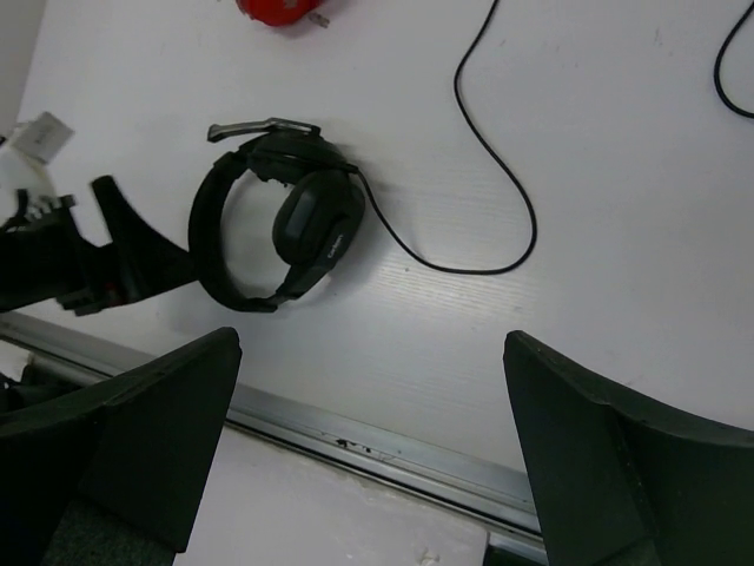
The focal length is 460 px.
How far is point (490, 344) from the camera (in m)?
0.362
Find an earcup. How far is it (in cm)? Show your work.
Pixel: (321, 203)
Opposite edges: (293, 264), (345, 173)
Span in the image = sqrt((345 - 293)^2 + (264 - 173)^2) = 105 px
True span ≈ 8.7 cm
Depth = focal length * true span / span in the image = 460 * 8.7 / 105 = 38.1 cm
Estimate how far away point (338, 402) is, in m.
0.411
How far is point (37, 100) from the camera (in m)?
0.690
